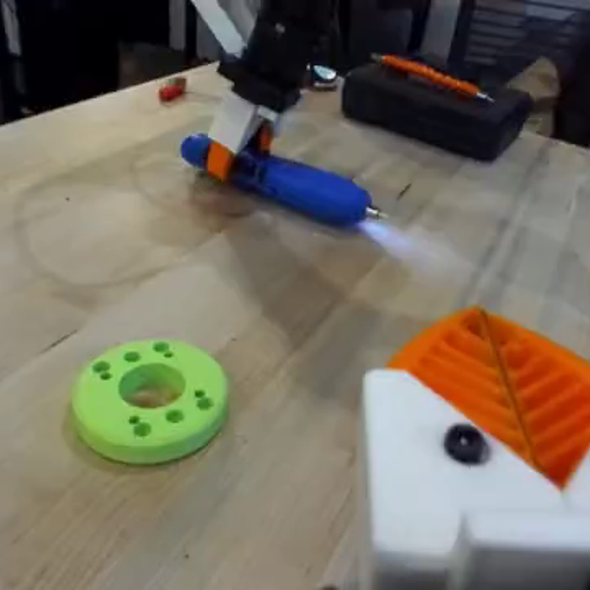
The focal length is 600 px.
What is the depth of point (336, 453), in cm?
36.2
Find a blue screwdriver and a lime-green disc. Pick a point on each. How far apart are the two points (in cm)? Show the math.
Blue screwdriver: pixel (308, 189), depth ≈ 58.3 cm
Lime-green disc: pixel (148, 403), depth ≈ 36.5 cm
Gap across the image ≈ 19.4 cm
Depth gap = 58.3 - 36.5 = 21.8 cm
Distance = √(gap across the image² + depth gap²) = √(19.4² + 21.8²) = 29.2 cm
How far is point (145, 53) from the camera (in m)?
2.30
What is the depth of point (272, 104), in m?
0.53
